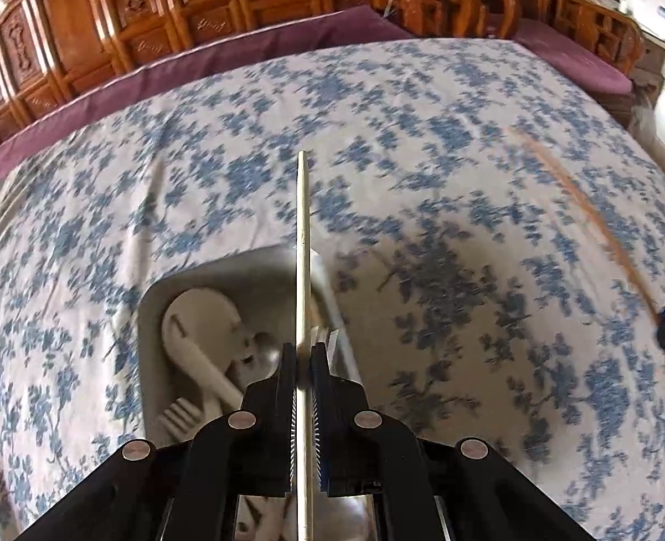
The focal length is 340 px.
Input: Estimate, in the real 3D scene, the distance from the surface at [202, 350] to the surface at [410, 122].
Output: Looks like 322 mm.
Input: Determine the distance from the surface at [465, 90] to the surface at [367, 307].
Output: It's about 356 mm.
Input: What is the depth value of the surface at [465, 90]?
Output: The camera is 402 mm from the surface at [465, 90].
Input: Give me the range from the camera to the surface at [367, 307].
Output: 245 mm from the camera.
Input: Does the surface at [248, 240] lie beyond 400 mm of the camera? (Y/N)
Output: N
Input: What is the distance between the camera and the surface at [410, 122]?
Output: Depth: 361 mm.
Input: If you measured from the camera, would the surface at [202, 350] or the surface at [385, 141] be closer?
Output: That's the surface at [202, 350].
Input: What's the length of the vector from the surface at [583, 275] to the surface at [248, 240]?
Output: roughly 302 mm
